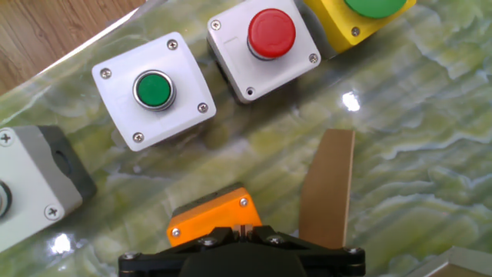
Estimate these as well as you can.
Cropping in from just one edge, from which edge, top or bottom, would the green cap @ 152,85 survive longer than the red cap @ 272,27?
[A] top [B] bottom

A

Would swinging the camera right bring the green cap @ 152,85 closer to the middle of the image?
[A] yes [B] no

B

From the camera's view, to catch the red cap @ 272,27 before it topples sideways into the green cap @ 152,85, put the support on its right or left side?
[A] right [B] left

B

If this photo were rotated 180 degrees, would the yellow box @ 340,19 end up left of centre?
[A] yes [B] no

A

